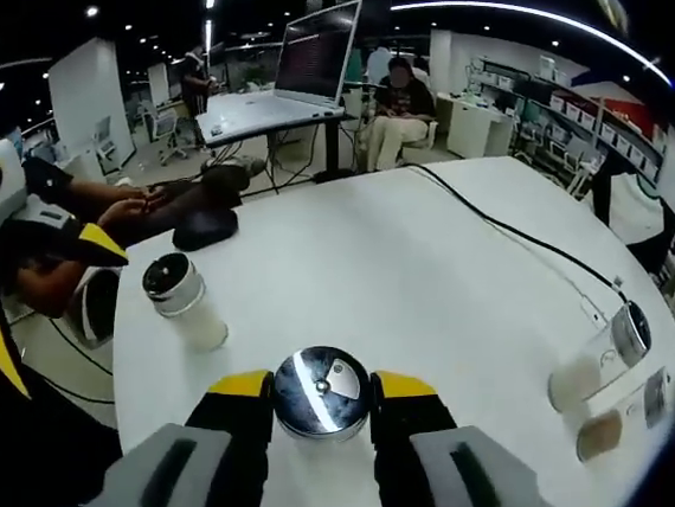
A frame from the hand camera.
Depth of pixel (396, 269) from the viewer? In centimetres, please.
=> 28.3
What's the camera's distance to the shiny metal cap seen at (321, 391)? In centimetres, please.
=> 9.9
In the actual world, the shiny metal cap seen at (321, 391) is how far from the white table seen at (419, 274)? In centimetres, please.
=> 21.0
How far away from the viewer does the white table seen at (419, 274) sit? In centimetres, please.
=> 27.8
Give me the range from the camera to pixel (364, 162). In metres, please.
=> 1.929
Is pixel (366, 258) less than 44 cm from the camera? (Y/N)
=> Y
